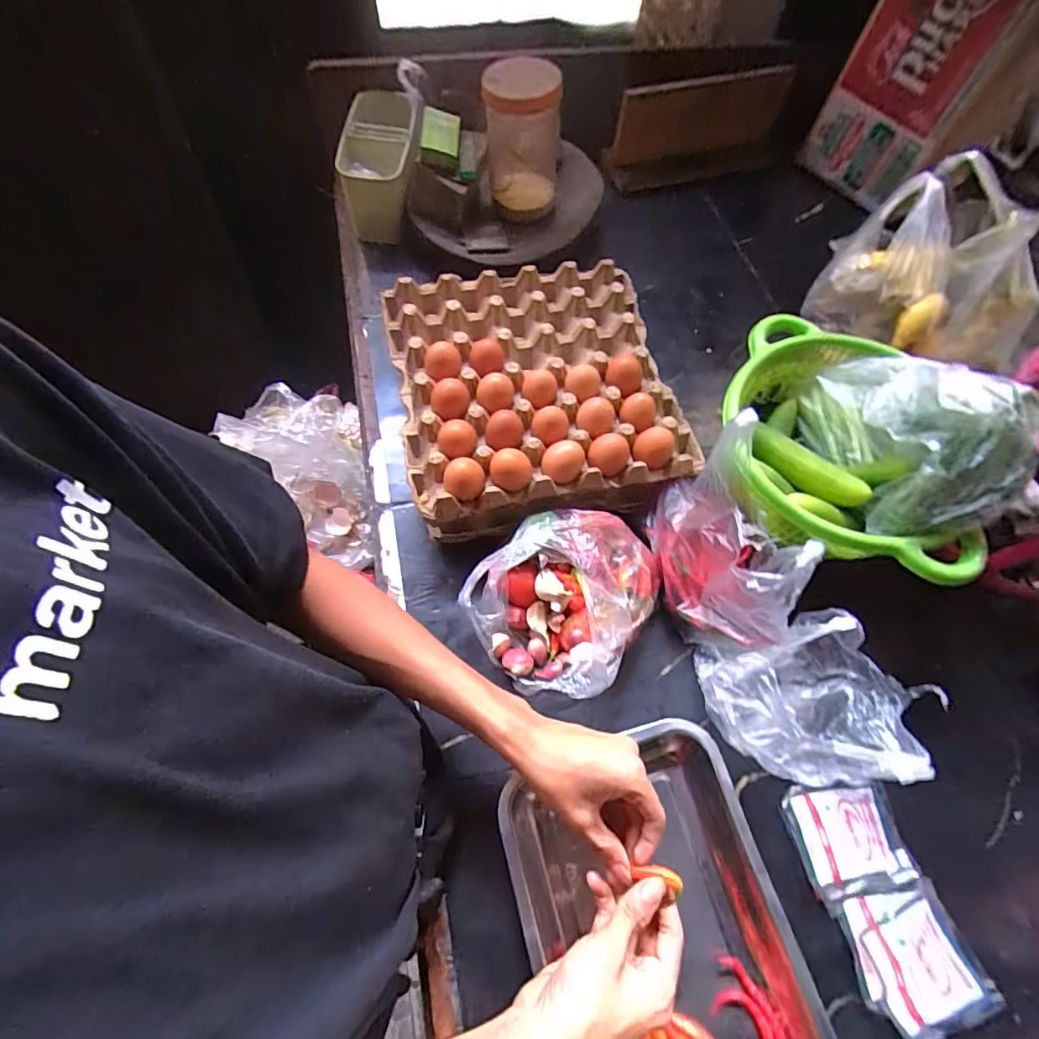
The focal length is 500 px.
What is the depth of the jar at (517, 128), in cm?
68.8
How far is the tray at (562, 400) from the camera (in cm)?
59.2
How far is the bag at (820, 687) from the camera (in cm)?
43.7
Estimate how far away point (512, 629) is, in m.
0.440
